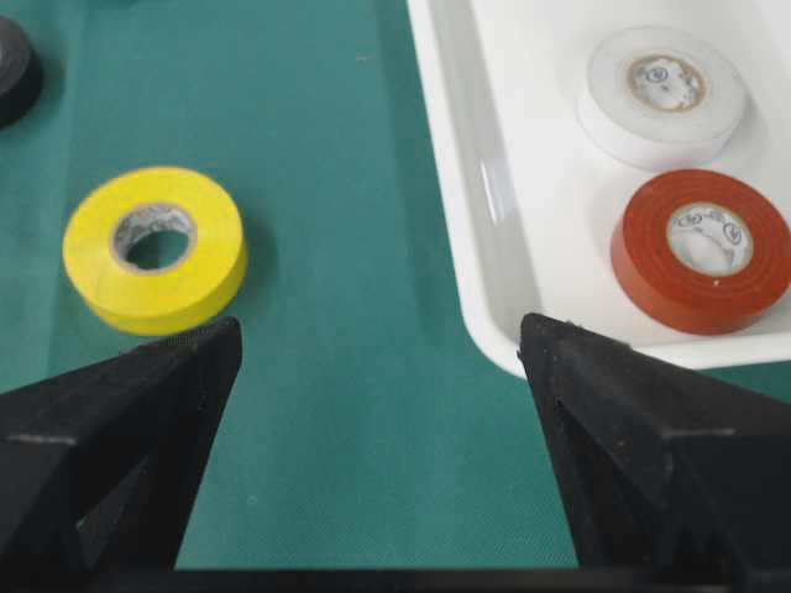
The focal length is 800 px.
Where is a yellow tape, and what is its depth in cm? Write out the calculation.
Pixel: (168, 299)
Opposite edges: (71, 279), (239, 223)
Apparent size = sqrt((239 - 71)**2 + (279 - 223)**2) = 177 px
True size ~ 7.0 cm
Depth = focal length * true size / apparent size = 800 * 7.0 / 177 = 31.6 cm
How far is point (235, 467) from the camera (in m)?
0.31
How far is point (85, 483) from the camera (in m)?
0.09
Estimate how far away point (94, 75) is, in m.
0.40
